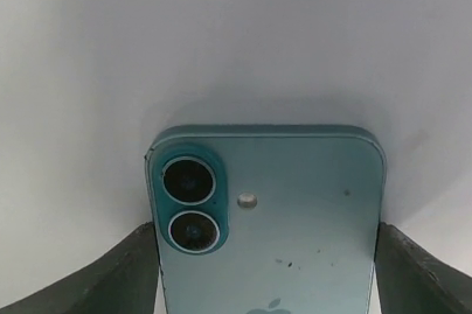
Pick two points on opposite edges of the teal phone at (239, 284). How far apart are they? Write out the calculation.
Physical span ≈ 4.3 cm
Opposite edges: (162, 284), (370, 284)
Apparent span = 370 - 162 = 208 px
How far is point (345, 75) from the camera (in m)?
0.126
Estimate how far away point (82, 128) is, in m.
0.132
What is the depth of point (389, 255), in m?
0.124
